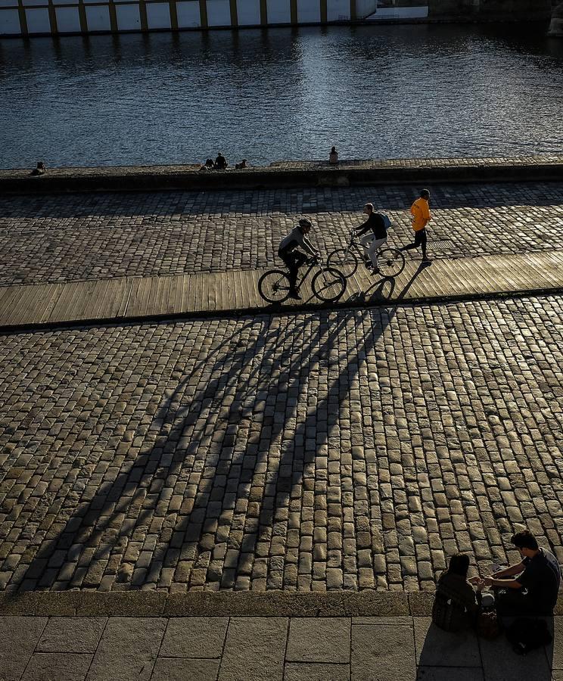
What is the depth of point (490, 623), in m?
5.973
